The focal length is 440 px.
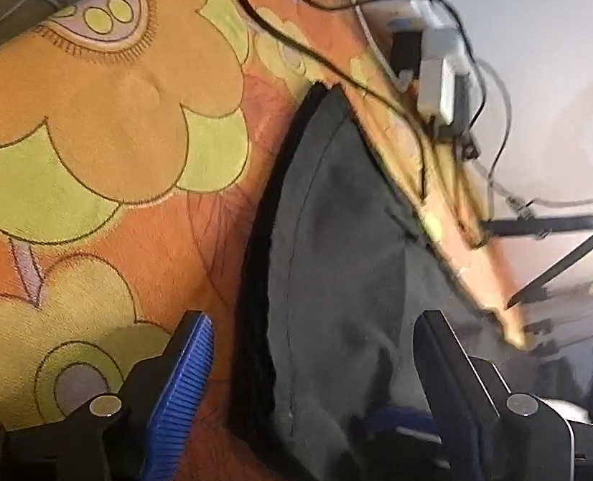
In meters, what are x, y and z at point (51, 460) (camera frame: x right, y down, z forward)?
(-0.046, 0.042, 0.066)

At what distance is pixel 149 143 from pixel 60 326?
68 mm

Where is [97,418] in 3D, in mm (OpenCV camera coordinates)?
(-39, 35, 75)

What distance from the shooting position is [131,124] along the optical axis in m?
0.133

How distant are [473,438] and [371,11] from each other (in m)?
0.387

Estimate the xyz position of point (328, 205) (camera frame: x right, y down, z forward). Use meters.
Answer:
(0.015, -0.017, 0.208)

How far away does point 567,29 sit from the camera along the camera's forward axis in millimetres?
393

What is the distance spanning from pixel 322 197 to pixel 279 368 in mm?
91

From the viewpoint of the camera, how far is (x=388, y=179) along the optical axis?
274 millimetres

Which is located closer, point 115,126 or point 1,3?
point 115,126

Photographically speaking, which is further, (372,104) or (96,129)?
(372,104)

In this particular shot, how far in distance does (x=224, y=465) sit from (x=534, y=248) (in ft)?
2.154

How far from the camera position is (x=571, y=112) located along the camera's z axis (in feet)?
1.521

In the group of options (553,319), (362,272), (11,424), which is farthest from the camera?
(553,319)

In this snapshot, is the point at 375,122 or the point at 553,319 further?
the point at 553,319

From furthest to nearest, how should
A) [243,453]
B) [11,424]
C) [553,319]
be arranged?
[553,319]
[243,453]
[11,424]

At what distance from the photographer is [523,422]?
0.070 metres

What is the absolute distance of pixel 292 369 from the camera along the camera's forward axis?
0.151 meters

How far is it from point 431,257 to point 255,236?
17.4 centimetres

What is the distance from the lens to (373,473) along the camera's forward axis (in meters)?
0.166

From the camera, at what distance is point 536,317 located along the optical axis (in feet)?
2.210

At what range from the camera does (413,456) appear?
0.159 metres

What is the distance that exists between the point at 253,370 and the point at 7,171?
0.319 ft
